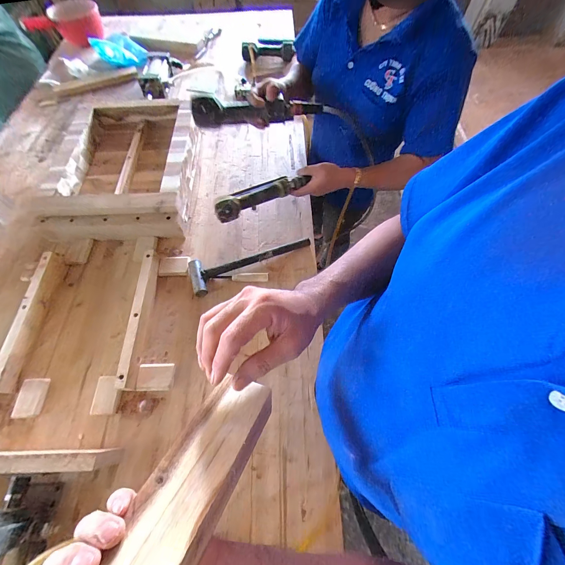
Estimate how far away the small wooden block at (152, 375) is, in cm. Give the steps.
Edges: (136, 378), (173, 378)
True size parallel to the image plane ~ 7.4 cm
Size in pixels = 173 - 136 = 37 px
Focal length ~ 270 px
Distance = focal length * true size / size in pixels = 270 * 7.4 / 37 = 54.0 cm
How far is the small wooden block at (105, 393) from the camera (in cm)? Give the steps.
Edges: (112, 376), (101, 415)
True size parallel to the image plane ~ 8.0 cm
Size in pixels = sqrt((112 - 101)**2 + (415 - 376)**2) = 41 px
Distance = focal length * true size / size in pixels = 270 * 8.0 / 41 = 52.7 cm
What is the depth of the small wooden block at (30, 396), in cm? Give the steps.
Edges: (37, 378), (24, 418)
True size parallel to the image plane ~ 8.3 cm
Size in pixels = sqrt((37 - 24)**2 + (418 - 378)**2) = 42 px
Distance = focal length * true size / size in pixels = 270 * 8.3 / 42 = 53.4 cm
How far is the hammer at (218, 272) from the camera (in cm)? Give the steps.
Edges: (193, 293), (309, 239)
True size parallel to the image plane ~ 31.0 cm
Size in pixels = sqrt((309 - 193)**2 + (293 - 239)**2) = 128 px
Distance = focal length * true size / size in pixels = 270 * 31.0 / 128 = 65.4 cm
